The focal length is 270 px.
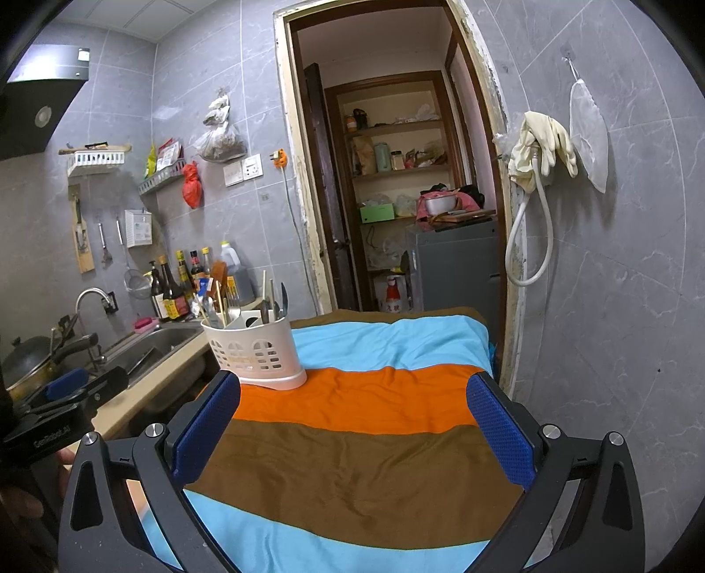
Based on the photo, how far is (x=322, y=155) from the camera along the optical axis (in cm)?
145.7

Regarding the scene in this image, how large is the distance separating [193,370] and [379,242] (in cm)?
175.3

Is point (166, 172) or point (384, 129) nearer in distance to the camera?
point (166, 172)

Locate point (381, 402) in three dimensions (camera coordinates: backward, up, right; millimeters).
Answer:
(-383, -163, 48)

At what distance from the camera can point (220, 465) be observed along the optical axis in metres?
0.280

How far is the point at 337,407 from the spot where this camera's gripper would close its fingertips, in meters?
0.289

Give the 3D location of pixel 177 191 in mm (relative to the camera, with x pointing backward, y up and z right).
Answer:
(-981, 465, -781)

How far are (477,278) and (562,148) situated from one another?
835mm

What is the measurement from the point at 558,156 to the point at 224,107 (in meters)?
1.150

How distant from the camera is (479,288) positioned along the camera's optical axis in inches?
48.93

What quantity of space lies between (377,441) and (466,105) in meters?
1.947

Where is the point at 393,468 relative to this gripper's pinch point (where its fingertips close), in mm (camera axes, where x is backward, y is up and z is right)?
(-130, -161, 48)

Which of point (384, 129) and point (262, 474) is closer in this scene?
point (262, 474)

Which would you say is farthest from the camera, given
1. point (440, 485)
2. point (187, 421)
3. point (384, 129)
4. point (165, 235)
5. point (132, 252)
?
point (384, 129)

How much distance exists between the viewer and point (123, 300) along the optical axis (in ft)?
2.733

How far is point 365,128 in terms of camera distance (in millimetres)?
1894

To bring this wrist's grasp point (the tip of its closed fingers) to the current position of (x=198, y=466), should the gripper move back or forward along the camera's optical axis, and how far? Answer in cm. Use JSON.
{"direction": "back", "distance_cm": 6.4}

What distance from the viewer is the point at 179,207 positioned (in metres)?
1.004

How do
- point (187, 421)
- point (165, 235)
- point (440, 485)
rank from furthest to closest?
point (165, 235), point (440, 485), point (187, 421)

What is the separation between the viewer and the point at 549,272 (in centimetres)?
76.1

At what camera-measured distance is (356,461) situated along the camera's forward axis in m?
0.278

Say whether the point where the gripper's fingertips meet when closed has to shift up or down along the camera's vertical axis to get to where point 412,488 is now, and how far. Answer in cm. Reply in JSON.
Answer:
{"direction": "down", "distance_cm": 16.8}

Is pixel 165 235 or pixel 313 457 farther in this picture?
pixel 165 235

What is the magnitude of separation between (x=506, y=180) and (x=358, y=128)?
1.563 metres

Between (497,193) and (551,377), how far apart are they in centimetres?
71.1

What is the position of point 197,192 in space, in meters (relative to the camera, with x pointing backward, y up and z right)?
(-0.909, 0.408, -0.613)

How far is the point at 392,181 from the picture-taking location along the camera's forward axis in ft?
6.777
